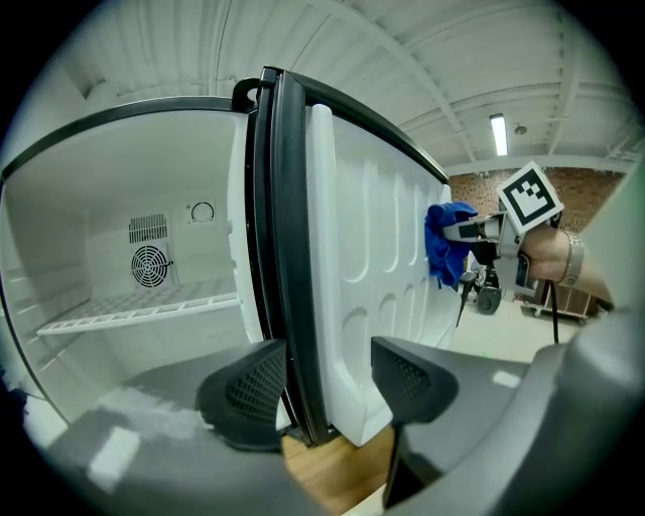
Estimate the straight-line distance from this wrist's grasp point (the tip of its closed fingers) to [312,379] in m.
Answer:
0.064

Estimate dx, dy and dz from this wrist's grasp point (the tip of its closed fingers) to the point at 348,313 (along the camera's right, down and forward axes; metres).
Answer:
(0.014, 0.001, 0.044)

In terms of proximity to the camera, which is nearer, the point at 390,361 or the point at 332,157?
the point at 390,361

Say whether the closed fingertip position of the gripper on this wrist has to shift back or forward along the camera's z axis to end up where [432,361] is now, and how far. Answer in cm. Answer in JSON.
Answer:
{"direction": "back", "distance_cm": 5.8}

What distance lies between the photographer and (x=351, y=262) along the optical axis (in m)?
0.148

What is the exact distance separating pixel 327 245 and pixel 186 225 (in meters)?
0.308

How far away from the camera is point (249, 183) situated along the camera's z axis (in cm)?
11.6

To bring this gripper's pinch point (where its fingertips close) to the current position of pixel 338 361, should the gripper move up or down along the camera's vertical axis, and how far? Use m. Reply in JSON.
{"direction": "down", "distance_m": 0.037}

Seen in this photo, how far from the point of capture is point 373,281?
173mm

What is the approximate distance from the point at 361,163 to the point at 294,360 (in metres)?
0.198

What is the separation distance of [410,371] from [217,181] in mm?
389

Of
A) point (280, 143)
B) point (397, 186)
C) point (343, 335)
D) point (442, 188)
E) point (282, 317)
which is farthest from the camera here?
point (442, 188)

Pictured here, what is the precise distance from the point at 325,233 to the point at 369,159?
114 mm

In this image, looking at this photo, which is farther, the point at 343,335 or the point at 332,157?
the point at 343,335

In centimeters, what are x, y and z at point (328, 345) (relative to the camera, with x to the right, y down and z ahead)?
(0.0, 7.3, 12.4)

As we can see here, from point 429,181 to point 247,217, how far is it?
32.0 centimetres

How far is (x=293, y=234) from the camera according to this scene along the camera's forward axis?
9.8 centimetres

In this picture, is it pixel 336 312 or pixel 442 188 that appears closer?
pixel 336 312

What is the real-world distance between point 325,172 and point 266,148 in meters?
0.045

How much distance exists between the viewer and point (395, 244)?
0.640 ft

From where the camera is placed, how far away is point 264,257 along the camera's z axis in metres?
0.098

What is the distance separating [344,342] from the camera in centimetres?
15.6

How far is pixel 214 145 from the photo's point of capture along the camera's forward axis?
8.92 inches

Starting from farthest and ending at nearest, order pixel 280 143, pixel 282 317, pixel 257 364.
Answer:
pixel 282 317, pixel 280 143, pixel 257 364

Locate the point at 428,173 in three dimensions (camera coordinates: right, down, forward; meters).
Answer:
(0.198, -0.173, 0.241)

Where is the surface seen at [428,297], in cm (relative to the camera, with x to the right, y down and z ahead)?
(21.2, 7.5, 28.1)

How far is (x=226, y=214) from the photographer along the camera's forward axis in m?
0.270
